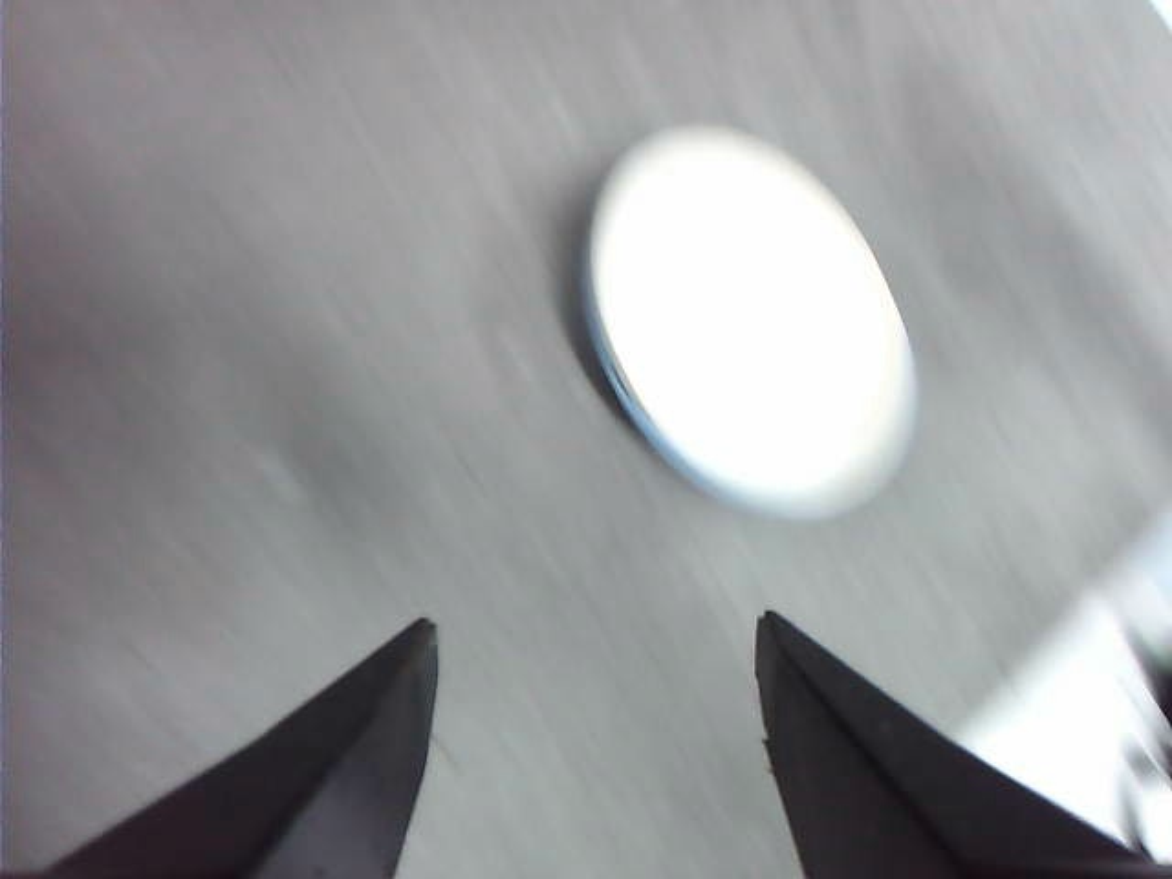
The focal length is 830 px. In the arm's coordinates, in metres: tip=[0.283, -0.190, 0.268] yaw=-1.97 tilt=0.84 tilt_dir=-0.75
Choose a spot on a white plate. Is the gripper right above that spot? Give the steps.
White plate: pixel (751, 321)
Where the gripper would land: (386, 749)
Gap right in the picture ≈ 0.180 m
Gap up in the picture ≈ 0.230 m
Picture right, in the arm's axes = (cos(yaw), sin(yaw)) = (cos(-1.97), sin(-1.97)) = (-0.389, -0.921)
Picture up, in the arm's axes = (-sin(yaw), cos(yaw)) = (0.921, -0.389)
Move = gap right × picture right + gap up × picture up = 0.180 × (-0.389, -0.921) + 0.230 × (0.921, -0.389) = (0.142, -0.255) m
Goal = tip + move = (0.283, -0.190) + (0.142, -0.255) = (0.425, -0.445) m
Length of the move = √(0.142² + (-0.255)²) = 0.292 m
Lined up (within 0.02 m)? 0.292 ≥ 0.02, so no
